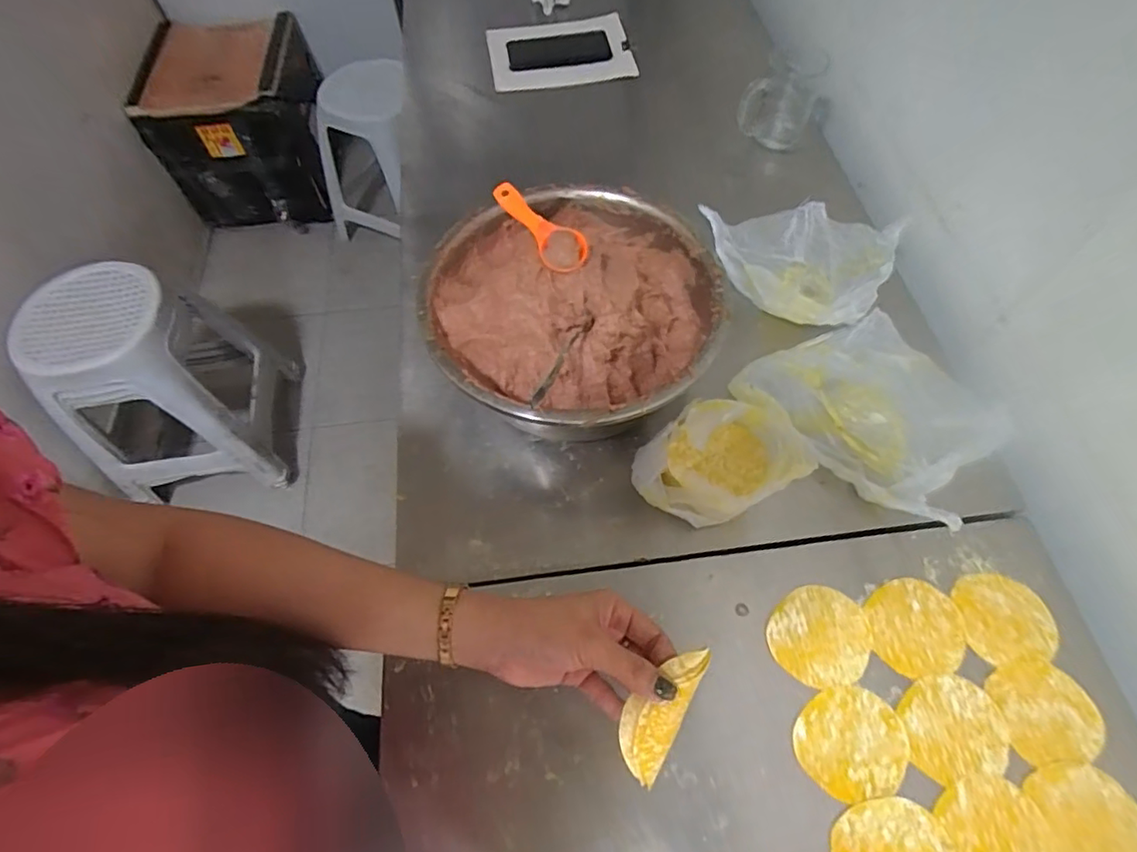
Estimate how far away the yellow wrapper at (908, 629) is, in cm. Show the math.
Edge pixels: (870, 625), (963, 625)
Actual size ≈ 8.1 cm
Apparent size = 963 - 870 = 93 px
Focal length ≈ 580 px
Distance from the camera = focal length × actual size / apparent size = 580 × 8.1 / 93 = 50.5 cm
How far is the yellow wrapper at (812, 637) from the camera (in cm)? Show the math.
Edge pixels: (765, 637), (872, 637)
Actual size ≈ 9.3 cm
Apparent size = 872 - 765 = 107 px
Distance from the camera = focal length × actual size / apparent size = 580 × 9.3 / 107 = 50.4 cm
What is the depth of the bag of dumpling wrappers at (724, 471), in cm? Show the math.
Edge pixels: (643, 499), (787, 416)
Actual size ≈ 15.2 cm
Apparent size = √((787 - 643)² + (499 - 416)²) = 166 px
Distance from the camera = focal length × actual size / apparent size = 580 × 15.2 / 166 = 53.1 cm
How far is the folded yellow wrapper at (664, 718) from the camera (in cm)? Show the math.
Edge pixels: (703, 649), (642, 786)
Actual size ≈ 9.1 cm
Apparent size = √((703 - 642)² + (786 - 649)²) = 150 px
Distance from the camera = focal length × actual size / apparent size = 580 × 9.1 / 150 = 35.2 cm
